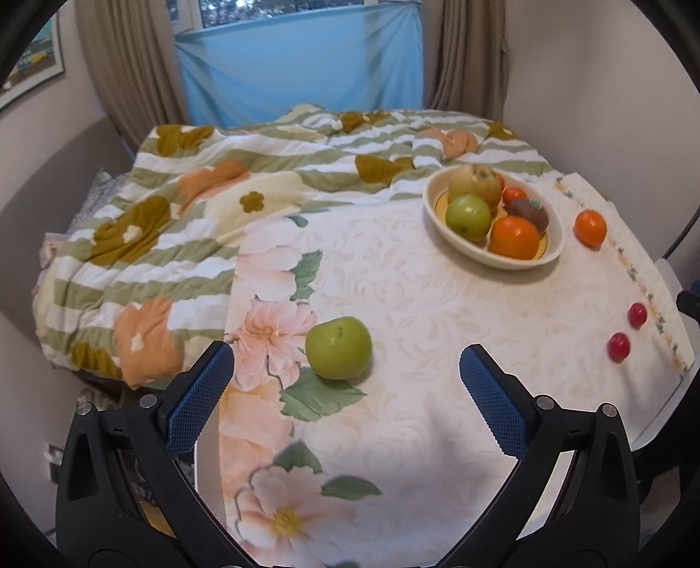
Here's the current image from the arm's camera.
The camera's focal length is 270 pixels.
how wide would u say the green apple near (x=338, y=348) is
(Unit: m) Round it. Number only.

0.05

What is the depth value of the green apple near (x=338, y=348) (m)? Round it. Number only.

0.19

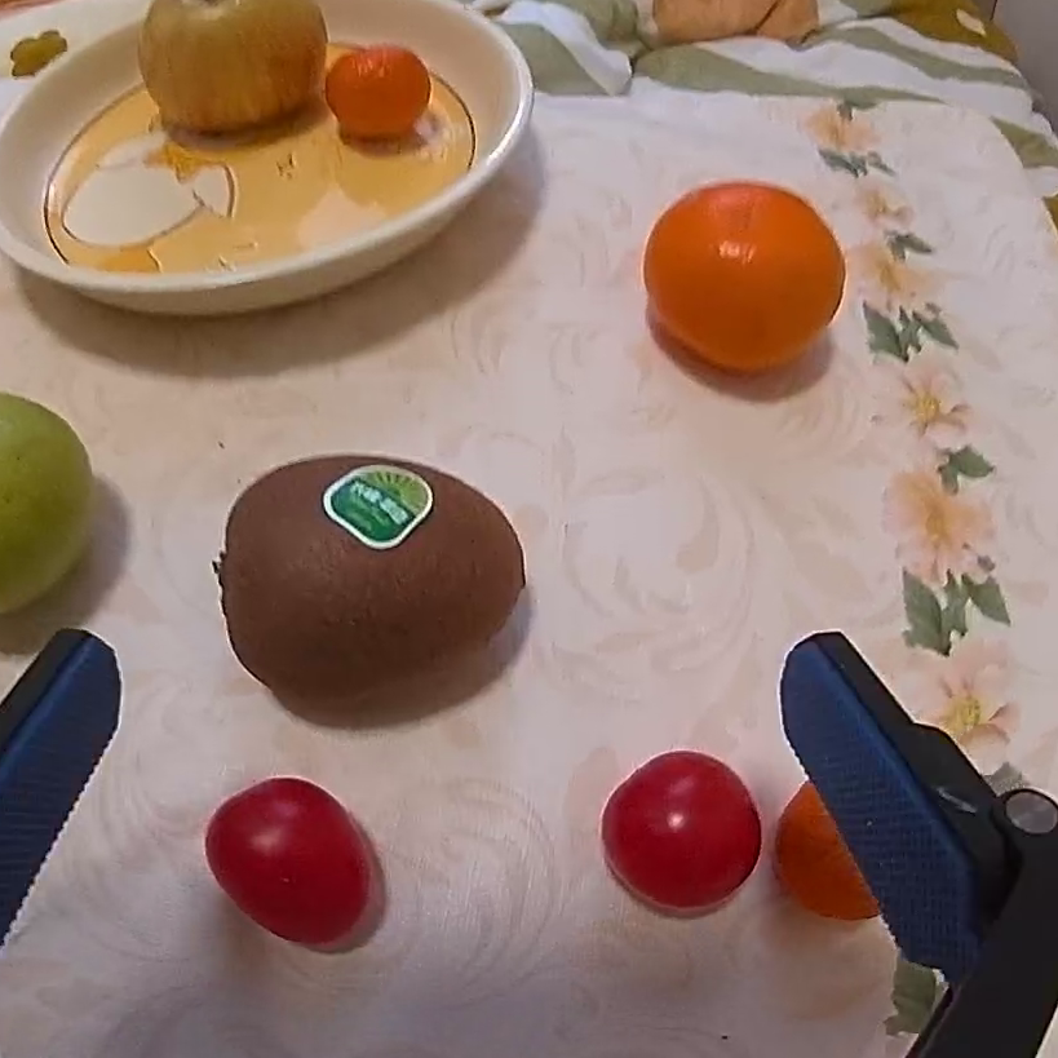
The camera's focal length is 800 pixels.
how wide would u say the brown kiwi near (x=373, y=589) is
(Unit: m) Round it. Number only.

0.06

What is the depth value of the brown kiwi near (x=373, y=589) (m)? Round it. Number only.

0.15

